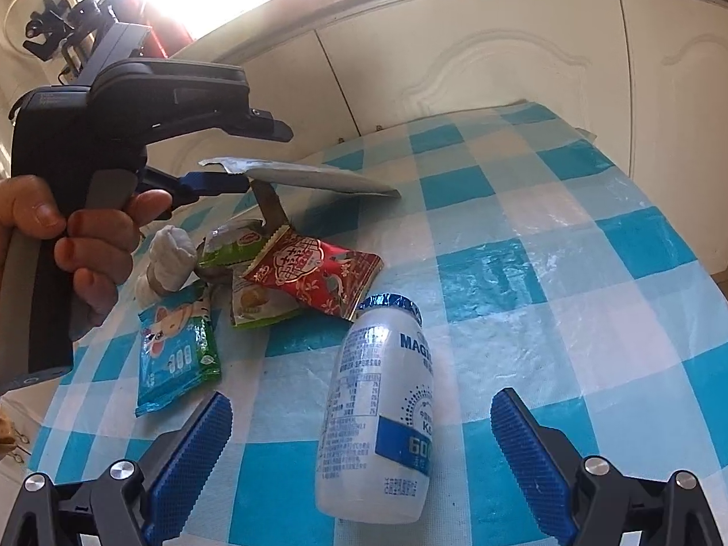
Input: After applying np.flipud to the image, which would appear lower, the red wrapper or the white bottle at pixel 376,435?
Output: the red wrapper
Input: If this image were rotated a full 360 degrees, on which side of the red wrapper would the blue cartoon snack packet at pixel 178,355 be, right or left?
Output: left
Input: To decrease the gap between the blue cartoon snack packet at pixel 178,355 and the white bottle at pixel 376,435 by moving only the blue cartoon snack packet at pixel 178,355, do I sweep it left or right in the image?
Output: right
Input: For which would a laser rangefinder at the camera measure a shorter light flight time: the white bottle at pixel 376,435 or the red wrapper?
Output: the white bottle
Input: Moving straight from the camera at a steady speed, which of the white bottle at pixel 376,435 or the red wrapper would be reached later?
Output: the red wrapper
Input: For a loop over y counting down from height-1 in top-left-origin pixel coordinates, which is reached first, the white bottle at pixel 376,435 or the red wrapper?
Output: the white bottle
